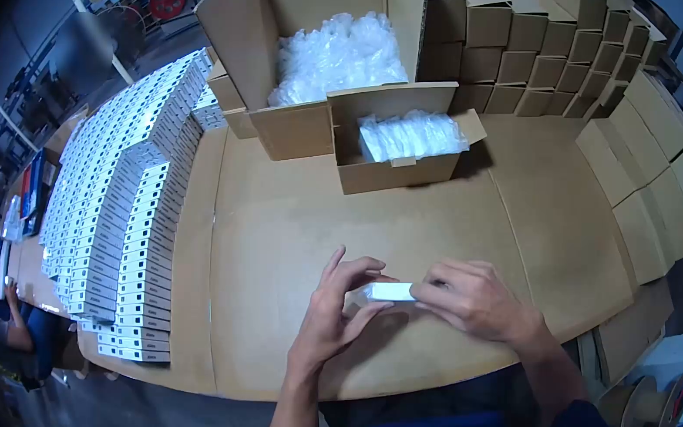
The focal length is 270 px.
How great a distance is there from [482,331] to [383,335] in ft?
0.663

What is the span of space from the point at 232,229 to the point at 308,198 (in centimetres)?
17.2

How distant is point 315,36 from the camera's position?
0.554 meters

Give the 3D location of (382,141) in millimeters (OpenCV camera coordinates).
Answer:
(69, -122, 442)

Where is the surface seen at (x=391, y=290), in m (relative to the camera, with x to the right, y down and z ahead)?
(0.058, 0.091, 0.302)

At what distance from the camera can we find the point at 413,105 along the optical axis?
0.444m

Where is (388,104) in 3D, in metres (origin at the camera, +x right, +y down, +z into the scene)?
(0.083, -0.200, 0.455)

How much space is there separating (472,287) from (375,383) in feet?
0.826

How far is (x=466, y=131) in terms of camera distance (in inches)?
16.60

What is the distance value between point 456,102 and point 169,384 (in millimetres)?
862

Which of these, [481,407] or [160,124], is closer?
[481,407]

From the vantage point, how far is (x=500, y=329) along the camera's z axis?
0.224 m

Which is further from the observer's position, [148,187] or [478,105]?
[478,105]

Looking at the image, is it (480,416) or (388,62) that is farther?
(388,62)

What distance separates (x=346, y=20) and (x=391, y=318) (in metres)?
0.636

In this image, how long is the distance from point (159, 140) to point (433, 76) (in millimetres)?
589

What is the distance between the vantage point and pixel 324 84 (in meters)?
0.481

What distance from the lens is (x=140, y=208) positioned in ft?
1.552

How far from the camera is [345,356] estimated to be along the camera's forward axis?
0.389 metres

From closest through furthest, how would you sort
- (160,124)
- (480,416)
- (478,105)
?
(480,416)
(160,124)
(478,105)

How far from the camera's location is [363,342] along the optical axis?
0.396m

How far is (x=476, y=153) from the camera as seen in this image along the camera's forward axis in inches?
20.53

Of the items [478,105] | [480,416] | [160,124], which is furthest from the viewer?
[478,105]
